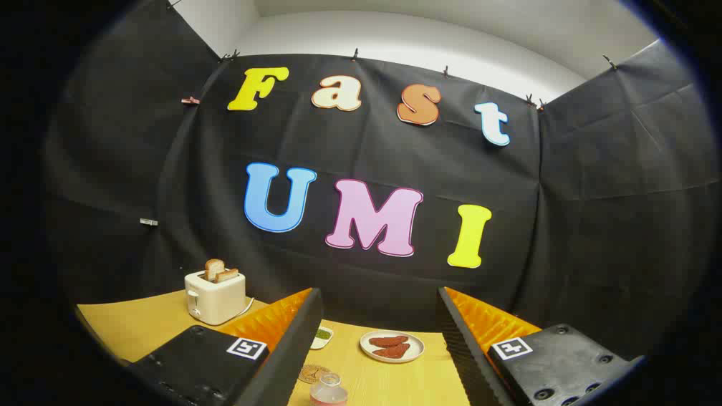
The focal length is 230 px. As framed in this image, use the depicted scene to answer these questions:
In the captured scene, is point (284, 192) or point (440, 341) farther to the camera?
point (284, 192)

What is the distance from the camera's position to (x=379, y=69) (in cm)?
100.8

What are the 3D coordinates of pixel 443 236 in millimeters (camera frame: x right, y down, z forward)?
(311, 150, 852)

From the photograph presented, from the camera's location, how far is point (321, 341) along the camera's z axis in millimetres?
518

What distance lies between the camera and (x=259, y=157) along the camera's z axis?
935 millimetres

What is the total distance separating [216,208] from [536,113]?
1730 millimetres

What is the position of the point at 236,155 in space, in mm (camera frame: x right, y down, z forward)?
(-573, -239, 942)

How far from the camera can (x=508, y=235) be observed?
0.84m

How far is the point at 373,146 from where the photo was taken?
92.1 centimetres

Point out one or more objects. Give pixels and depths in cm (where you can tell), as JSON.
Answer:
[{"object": "glazed plate", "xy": [392, 347], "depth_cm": 55.5}, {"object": "clear glossy bottle", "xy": [329, 397]}]

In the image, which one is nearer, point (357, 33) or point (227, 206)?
point (227, 206)

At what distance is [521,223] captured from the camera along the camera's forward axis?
0.85 meters

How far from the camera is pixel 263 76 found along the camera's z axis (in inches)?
40.09

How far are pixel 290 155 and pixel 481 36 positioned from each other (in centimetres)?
184.5

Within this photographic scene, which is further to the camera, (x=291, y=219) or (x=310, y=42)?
(x=310, y=42)

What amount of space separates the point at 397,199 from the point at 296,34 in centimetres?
151.5

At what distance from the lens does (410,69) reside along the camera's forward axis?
39.84 inches

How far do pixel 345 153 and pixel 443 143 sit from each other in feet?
1.35
